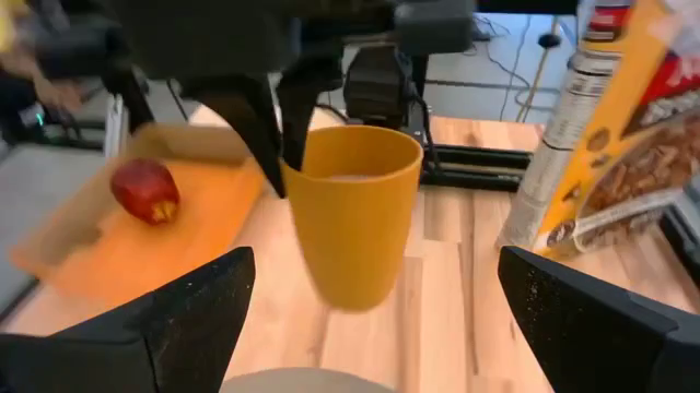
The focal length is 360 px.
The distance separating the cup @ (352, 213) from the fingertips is 6.9 cm.
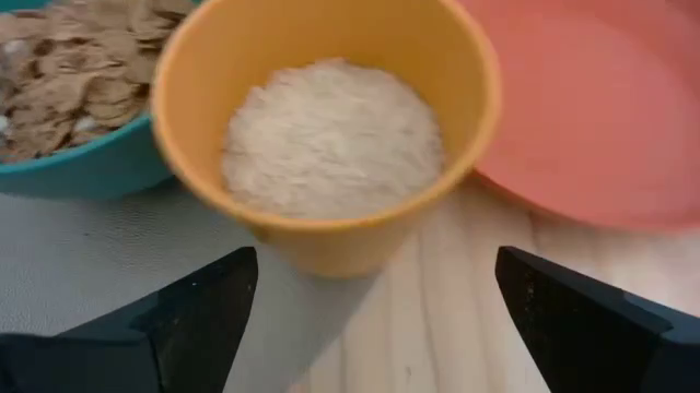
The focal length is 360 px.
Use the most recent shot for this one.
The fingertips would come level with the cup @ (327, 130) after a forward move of 1.7 cm.
